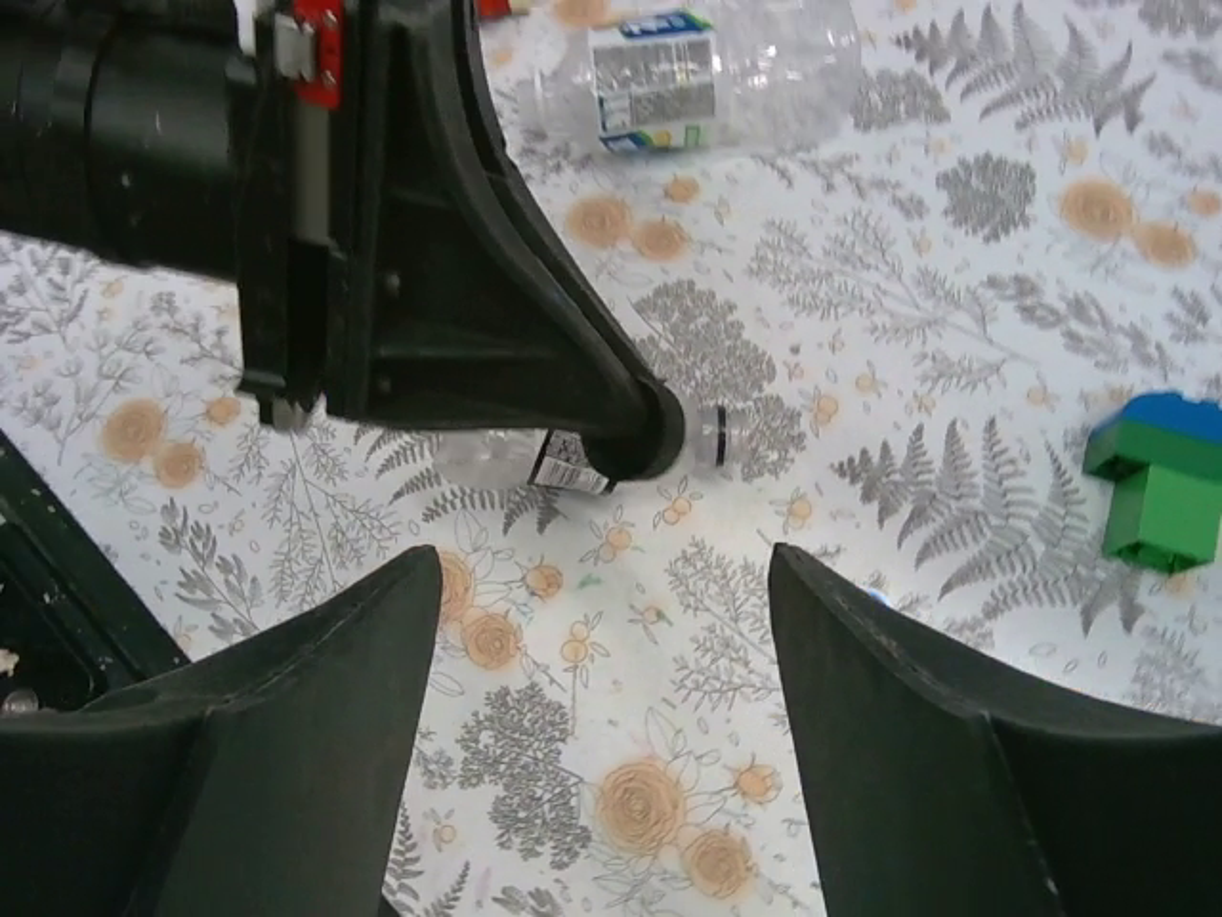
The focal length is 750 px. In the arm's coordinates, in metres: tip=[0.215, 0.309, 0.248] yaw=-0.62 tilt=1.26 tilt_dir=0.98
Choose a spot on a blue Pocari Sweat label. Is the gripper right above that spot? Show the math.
Blue Pocari Sweat label: at (655, 94)
Spot straight below the gripper: (661, 686)
Gap right in the picture ≈ 0.007 m
Gap up in the picture ≈ 0.310 m
Picture right, in the arm's axes = (cos(yaw), sin(yaw)) = (cos(-0.62), sin(-0.62)) = (0.814, -0.581)
Picture up, in the arm's axes = (-sin(yaw), cos(yaw)) = (0.581, 0.814)
Move = gap right * picture right + gap up * picture up = 0.007 * (0.814, -0.581) + 0.310 * (0.581, 0.814) = (0.186, 0.248) m
New position = tip + move = (0.215, 0.309) + (0.186, 0.248) = (0.401, 0.557) m
Length of the move = sqrt(0.186^2 + 0.248^2) = 0.310 m
Lined up (within 0.02 m)? 0.310 >= 0.02, so no
